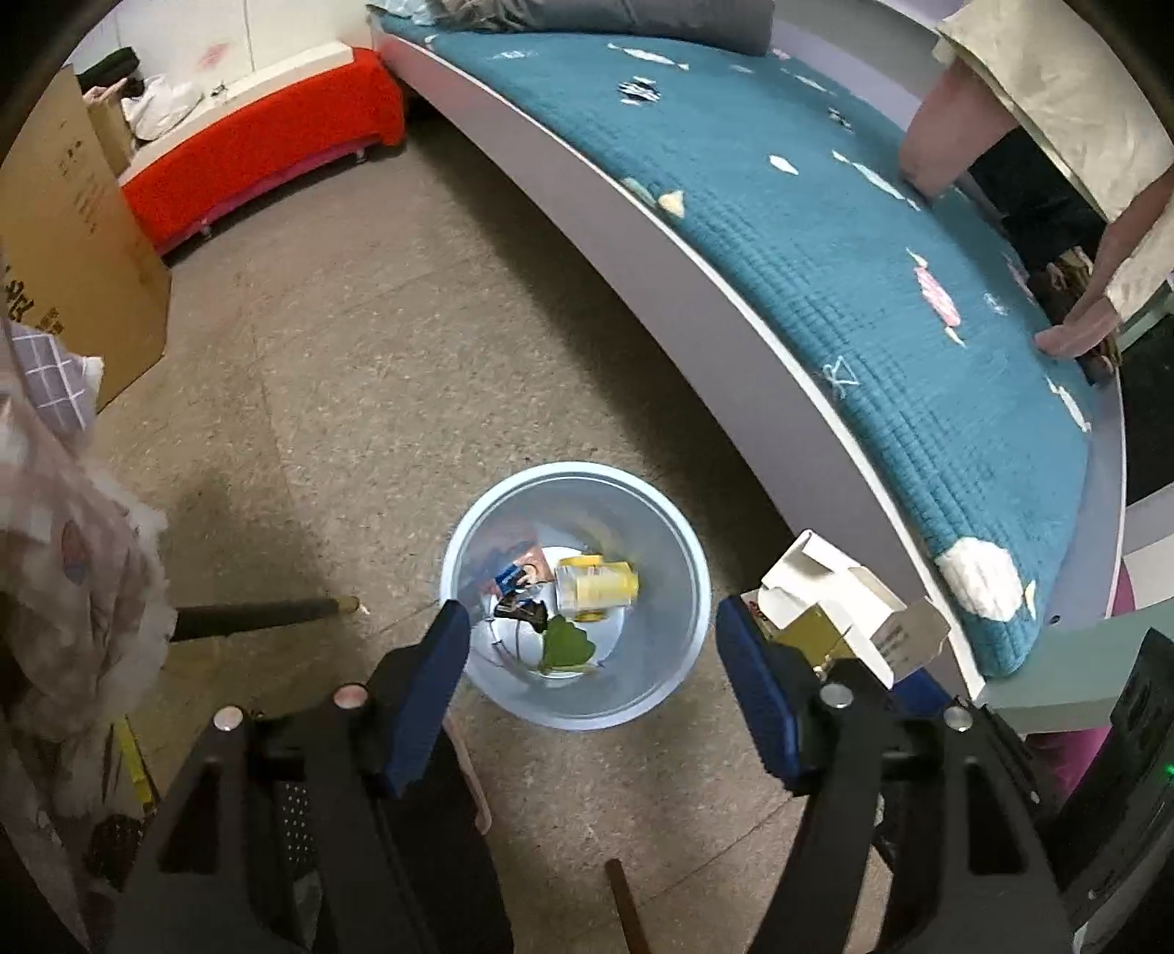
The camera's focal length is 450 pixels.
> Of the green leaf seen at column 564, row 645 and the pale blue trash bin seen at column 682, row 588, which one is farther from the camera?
the green leaf
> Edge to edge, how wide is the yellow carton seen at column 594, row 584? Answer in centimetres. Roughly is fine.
8 cm
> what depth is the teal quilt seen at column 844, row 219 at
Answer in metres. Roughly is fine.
0.40 m
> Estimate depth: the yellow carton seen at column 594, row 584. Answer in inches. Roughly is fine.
22 in
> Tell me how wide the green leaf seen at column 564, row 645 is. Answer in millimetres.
74 mm
